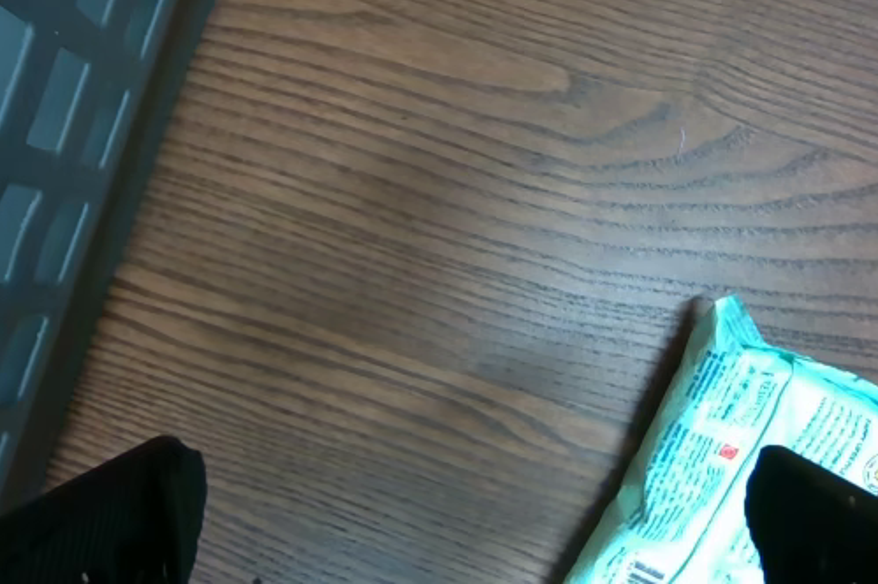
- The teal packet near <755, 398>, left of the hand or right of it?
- Right
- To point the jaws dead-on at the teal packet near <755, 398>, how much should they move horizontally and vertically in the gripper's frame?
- Right by 3.6 in / down by 1.8 in
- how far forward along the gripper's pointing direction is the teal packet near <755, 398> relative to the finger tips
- Roughly 2.9 in
